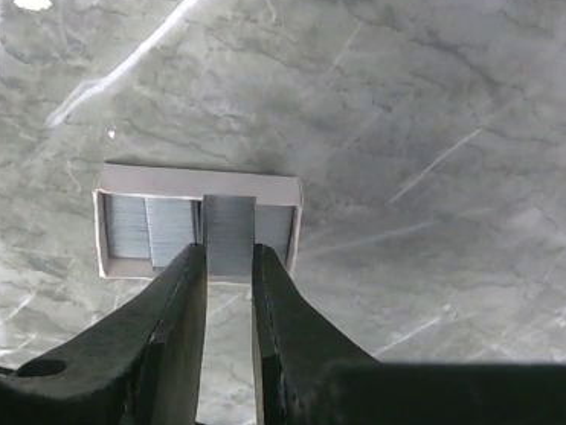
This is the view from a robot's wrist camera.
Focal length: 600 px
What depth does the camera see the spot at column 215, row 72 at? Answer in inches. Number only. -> 5.7
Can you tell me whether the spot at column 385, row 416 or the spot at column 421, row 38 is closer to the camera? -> spot at column 385, row 416
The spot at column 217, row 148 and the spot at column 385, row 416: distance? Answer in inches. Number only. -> 5.1
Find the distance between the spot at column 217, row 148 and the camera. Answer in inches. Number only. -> 6.2
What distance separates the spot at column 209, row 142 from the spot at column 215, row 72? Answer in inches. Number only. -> 0.8
